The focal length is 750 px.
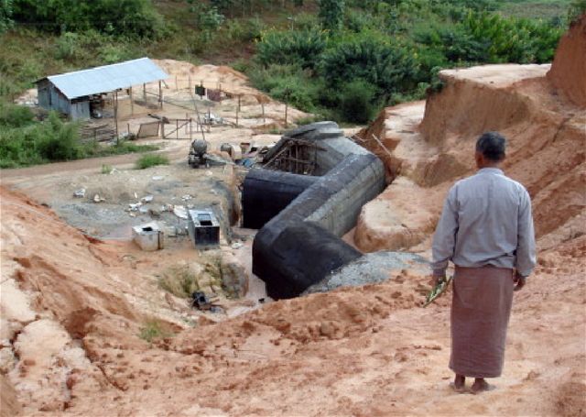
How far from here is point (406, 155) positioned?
765 inches

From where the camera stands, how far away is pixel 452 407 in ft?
17.8

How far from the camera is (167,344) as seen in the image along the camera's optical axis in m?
9.12

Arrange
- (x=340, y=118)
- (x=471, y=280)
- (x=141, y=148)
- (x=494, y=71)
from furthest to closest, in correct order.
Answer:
(x=340, y=118), (x=141, y=148), (x=494, y=71), (x=471, y=280)

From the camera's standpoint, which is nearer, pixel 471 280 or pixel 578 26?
pixel 471 280

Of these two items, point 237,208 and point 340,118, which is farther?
point 340,118

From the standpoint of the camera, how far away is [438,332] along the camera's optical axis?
316 inches

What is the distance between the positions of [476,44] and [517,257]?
94.7ft

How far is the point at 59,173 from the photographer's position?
20531 millimetres

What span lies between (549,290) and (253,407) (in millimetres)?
4300

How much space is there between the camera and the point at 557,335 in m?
7.22

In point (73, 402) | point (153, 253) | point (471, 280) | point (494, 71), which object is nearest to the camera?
point (471, 280)

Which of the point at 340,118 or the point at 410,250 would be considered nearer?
the point at 410,250

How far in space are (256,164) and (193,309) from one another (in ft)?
31.9

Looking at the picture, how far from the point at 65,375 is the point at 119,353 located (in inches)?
29.5

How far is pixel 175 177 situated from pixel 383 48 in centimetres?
1529

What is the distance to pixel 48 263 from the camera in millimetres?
10727

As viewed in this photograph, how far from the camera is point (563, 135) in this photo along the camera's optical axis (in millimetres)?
15117

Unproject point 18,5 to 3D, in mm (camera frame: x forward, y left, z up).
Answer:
(37375, 13594, 10077)

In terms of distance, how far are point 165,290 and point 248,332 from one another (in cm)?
433

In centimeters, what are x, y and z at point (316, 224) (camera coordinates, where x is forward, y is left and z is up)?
(1477, -46, -32)

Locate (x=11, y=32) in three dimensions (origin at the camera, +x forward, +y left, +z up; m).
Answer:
(35.97, 13.43, 8.39)

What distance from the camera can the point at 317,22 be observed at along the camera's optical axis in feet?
137
